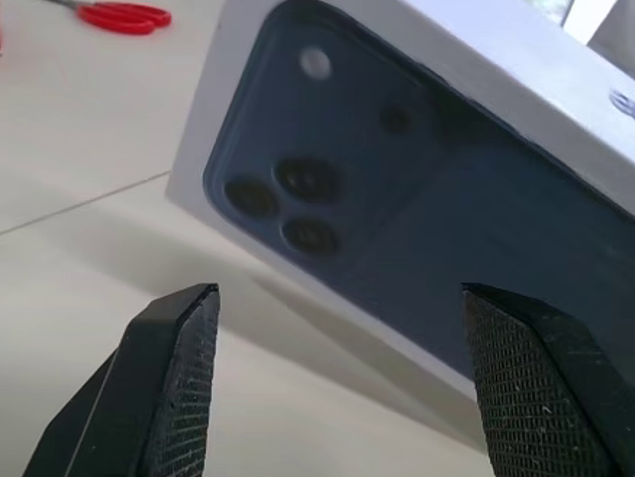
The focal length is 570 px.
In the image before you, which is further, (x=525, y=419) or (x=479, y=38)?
(x=479, y=38)

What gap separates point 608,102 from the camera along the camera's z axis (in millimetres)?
129

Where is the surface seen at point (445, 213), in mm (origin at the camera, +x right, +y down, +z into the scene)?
(30, -6, 136)

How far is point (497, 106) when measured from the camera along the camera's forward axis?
11.7cm

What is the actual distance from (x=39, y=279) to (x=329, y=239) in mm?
145

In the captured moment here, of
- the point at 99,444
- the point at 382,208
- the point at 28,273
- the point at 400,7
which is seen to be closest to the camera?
the point at 99,444

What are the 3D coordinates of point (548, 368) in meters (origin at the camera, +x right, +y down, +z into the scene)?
(0.028, 0.016, 0.071)

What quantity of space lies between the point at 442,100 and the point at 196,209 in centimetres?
7.9

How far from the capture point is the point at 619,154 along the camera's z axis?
0.381ft

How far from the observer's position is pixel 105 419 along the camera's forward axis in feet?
0.20

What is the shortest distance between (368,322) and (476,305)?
0.238 feet

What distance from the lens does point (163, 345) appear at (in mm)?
72

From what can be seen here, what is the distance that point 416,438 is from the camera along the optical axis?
203mm

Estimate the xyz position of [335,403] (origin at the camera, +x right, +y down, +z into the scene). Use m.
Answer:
(0.007, 0.060, 0.209)

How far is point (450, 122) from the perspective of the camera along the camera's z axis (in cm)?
12.7

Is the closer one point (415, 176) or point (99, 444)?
point (99, 444)

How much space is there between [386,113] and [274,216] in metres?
0.04

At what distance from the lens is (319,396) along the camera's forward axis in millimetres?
210

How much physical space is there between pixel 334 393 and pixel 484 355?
0.409 feet

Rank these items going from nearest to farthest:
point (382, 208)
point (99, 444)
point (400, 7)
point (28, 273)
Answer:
point (99, 444), point (400, 7), point (382, 208), point (28, 273)

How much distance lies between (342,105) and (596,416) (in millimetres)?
90

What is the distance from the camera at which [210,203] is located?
0.542 feet
